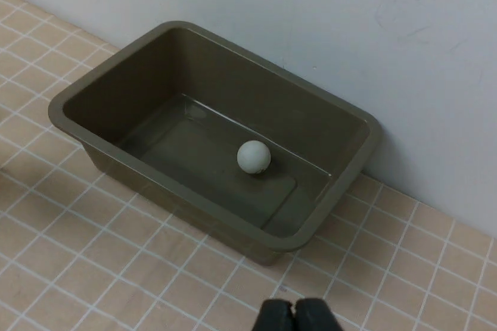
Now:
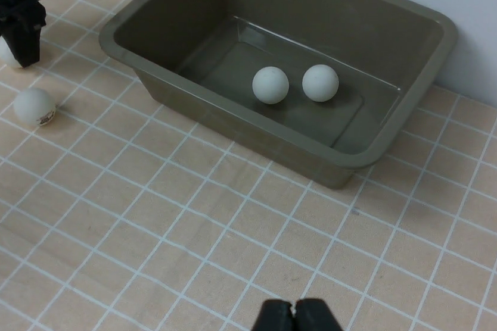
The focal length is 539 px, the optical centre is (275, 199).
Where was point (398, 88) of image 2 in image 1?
[329, 174]
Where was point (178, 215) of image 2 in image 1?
[110, 283]
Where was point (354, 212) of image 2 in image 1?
[282, 288]
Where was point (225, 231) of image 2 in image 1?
[156, 302]
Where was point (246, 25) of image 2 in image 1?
[192, 102]
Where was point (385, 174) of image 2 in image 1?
[312, 253]
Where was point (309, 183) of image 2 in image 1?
[241, 259]
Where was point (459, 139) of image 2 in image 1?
[381, 225]
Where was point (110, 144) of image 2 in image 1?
[48, 208]
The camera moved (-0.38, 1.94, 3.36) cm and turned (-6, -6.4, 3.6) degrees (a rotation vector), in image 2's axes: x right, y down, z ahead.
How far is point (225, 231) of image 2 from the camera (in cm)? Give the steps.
Same point in image 1: (156, 302)
Lens distortion: small
With the camera's turn undone = (156, 302) rotated by (6, 6.4, -3.6) degrees = (224, 248)
Parallax in y = 248 - 231 = 17 px
Pixels from centre = 248 - 199 = 49 px
Depth = (focal length · move down - pixels from centre · move ahead) / parallax = (539 · 1.94 - 49 · 3.36) / 17 = (1045.66 - 164.64) / 17 = 881.02 / 17 = 51.8 cm
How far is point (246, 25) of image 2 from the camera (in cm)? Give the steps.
Same point in image 1: (192, 102)
Lens distortion: small
With the camera's turn undone = (192, 102) rotated by (6, 6.4, -3.6) degrees = (244, 48)
Parallax in y = 48 - 25 = 23 px
Pixels from centre = 48 - 199 = -151 px
Depth = (focal length · move down - pixels from centre · move ahead) / parallax = (539 · 1.94 - (-151) · 3.36) / 23 = (1045.66 - (-507.36)) / 23 = 1553.02 / 23 = 67.5 cm
